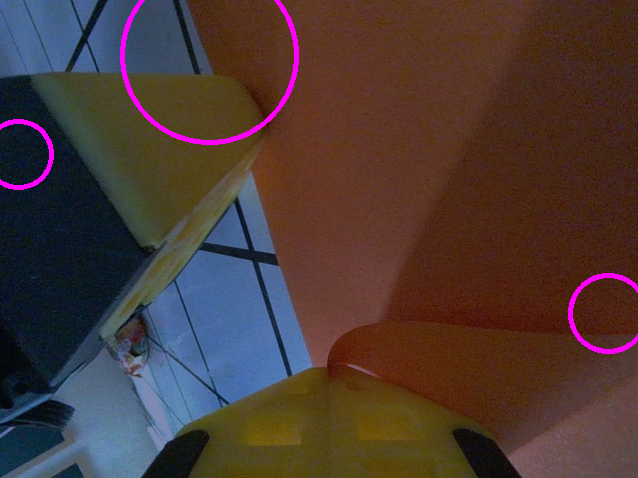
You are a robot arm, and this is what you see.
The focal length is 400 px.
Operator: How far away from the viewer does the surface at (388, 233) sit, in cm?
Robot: 8.1
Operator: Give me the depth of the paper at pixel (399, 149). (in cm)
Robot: 7.1
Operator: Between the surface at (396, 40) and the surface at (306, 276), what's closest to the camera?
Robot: surface at (396, 40)
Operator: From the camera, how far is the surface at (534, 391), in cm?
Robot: 6.8
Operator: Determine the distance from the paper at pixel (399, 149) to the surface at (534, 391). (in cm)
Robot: 4.9
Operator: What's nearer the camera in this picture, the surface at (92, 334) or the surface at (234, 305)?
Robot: surface at (92, 334)
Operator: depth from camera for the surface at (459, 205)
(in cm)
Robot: 6.6
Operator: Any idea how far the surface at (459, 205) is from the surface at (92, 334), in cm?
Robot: 7.1
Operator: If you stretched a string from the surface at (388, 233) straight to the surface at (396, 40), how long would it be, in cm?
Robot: 3.6
